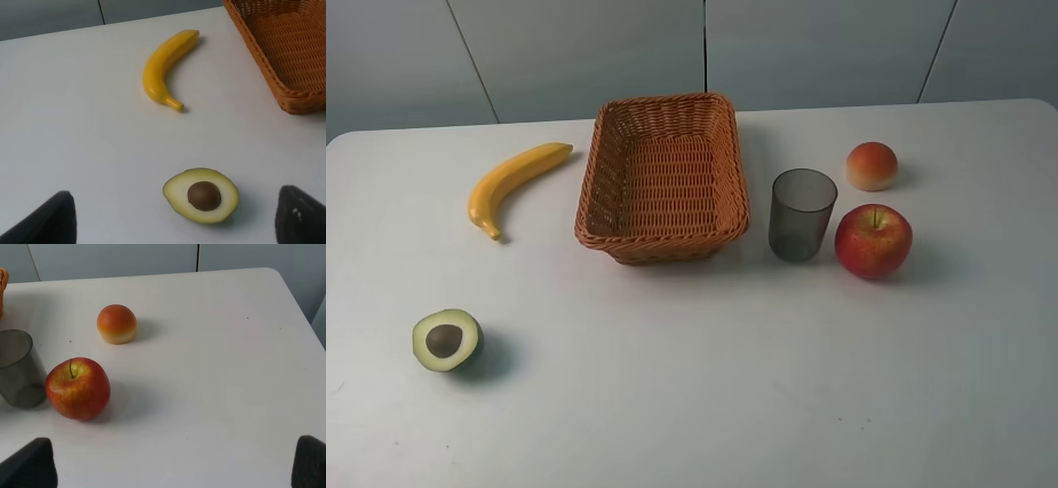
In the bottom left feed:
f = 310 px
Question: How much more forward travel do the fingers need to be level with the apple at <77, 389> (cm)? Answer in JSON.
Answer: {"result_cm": 23.8}

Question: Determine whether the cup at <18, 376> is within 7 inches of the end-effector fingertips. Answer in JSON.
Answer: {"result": false}

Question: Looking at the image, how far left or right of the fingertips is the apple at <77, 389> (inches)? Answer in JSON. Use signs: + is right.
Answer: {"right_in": -4.2}

